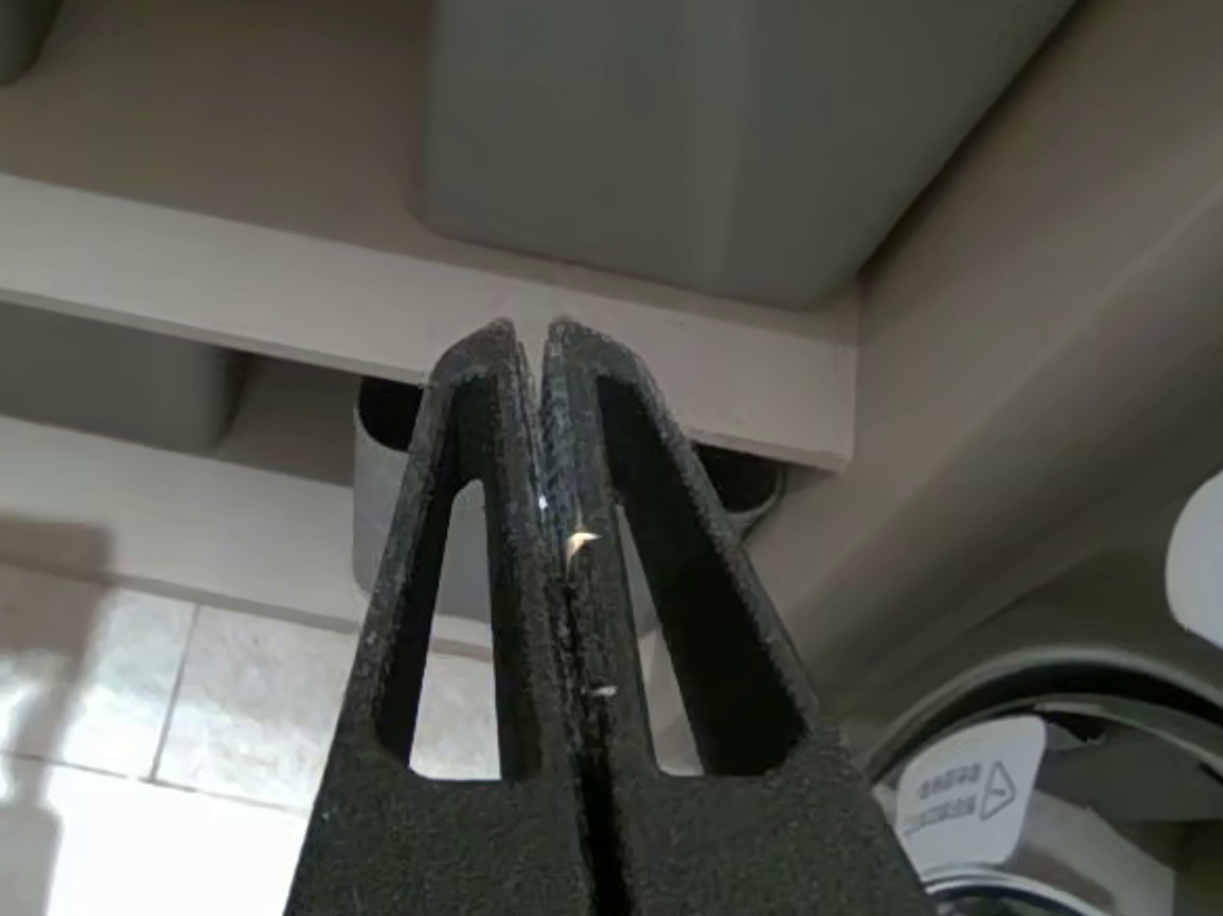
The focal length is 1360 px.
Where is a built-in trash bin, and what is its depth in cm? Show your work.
Pixel: (739, 15)
Endpoints: (435, 6), (975, 120)
Apparent size = √((975 − 435)² + (120 − 6)²) = 552 px
Physical size ≈ 22.7 cm
Depth = focal length × physical size ÷ apparent size = 1360 × 22.7 ÷ 552 = 55.9 cm
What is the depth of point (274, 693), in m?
1.055
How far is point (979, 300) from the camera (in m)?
0.559
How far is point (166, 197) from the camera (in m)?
0.713
